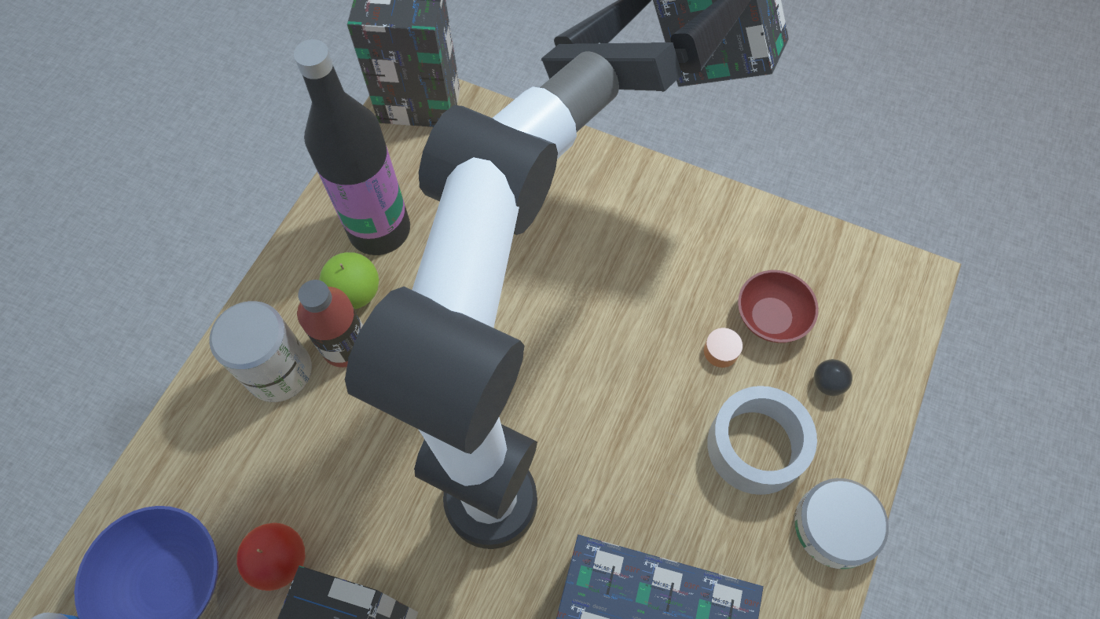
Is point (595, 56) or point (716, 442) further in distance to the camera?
point (716, 442)

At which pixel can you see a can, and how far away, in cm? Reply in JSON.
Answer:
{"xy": [261, 351], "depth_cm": 80.5}

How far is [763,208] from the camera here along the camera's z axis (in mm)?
997

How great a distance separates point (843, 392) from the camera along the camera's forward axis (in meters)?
0.873

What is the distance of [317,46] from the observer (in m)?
0.720

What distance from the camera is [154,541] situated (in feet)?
2.714

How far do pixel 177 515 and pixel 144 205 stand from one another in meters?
1.488

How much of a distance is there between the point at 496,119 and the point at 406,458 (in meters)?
0.417

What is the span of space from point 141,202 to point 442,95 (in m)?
1.402

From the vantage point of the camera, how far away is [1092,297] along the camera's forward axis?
193.5 cm

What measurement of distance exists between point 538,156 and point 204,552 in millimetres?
545

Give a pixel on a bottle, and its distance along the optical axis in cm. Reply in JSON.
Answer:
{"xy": [351, 157], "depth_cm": 80.3}

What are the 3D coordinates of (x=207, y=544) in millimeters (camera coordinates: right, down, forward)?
(-338, 233, 811)

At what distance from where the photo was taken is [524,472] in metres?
0.698

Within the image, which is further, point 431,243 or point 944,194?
point 944,194

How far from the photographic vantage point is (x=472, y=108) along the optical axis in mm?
1064

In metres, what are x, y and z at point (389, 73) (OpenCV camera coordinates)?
(-0.189, -0.278, 0.965)

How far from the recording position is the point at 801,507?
2.685 ft
